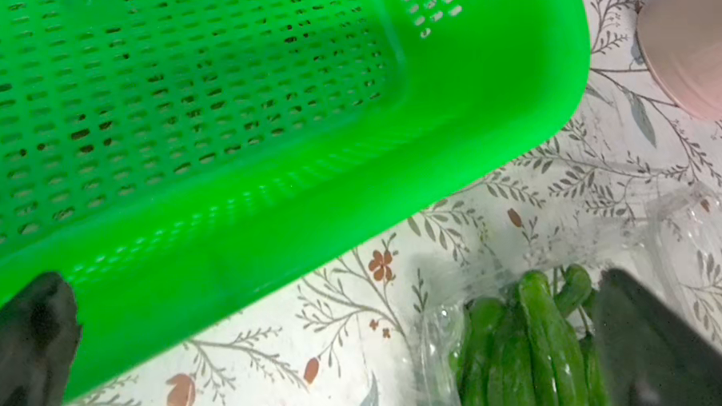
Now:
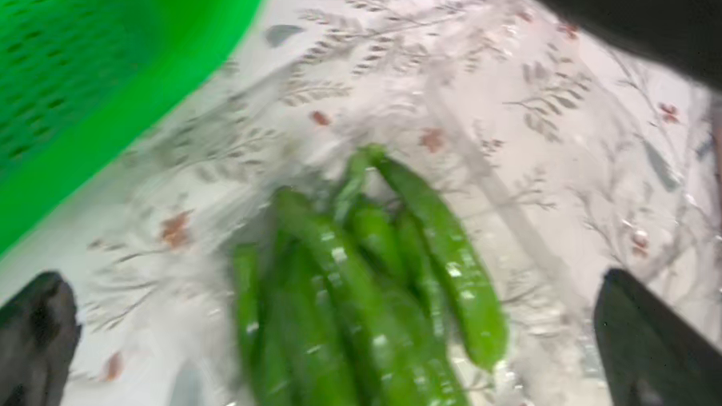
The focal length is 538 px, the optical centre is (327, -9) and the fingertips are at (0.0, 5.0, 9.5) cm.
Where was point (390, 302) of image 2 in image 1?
out of view
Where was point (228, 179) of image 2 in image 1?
[431, 237]
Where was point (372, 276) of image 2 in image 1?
[579, 397]
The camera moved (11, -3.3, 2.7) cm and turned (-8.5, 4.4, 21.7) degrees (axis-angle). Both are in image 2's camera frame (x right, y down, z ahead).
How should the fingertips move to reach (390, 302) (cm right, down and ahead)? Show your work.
Same point in image 1: out of view, so can't triangulate
Depth: about 21.6 cm
Right of the camera: about 2.5 cm
Down from the camera: about 11.7 cm
Offset = (right, down, depth) - fingertips = (2.5, 11.7, 21.6) - (0.0, 5.0, 9.5) = (2.5, 6.7, 12.1) cm
Between the fingers? no
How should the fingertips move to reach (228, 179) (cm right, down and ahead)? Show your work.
Same point in image 1: (431, 237)
Lens distortion: small
Corrected for the turn = (431, 237) rotated by (8.5, -4.4, -21.7) degrees = (449, 101)
Shift in x = 449 - 228 = 221 px
Pixels from centre = 449 - 327 = 122 px
Depth = (focal length * move right - pixels from centre * move ahead) / shift = (538 * 11 - 122 * 2.7) / 221 = (5918 - 329.4) / 221 = 5588.6 / 221 = 25.3 cm
Right of the camera: about -4.7 cm
Down from the camera: about 8.3 cm
Offset = (right, down, depth) - fingertips = (-4.7, 8.3, 25.3) - (0.0, 5.0, 9.5) = (-4.7, 3.3, 15.8) cm
Between the fingers? no
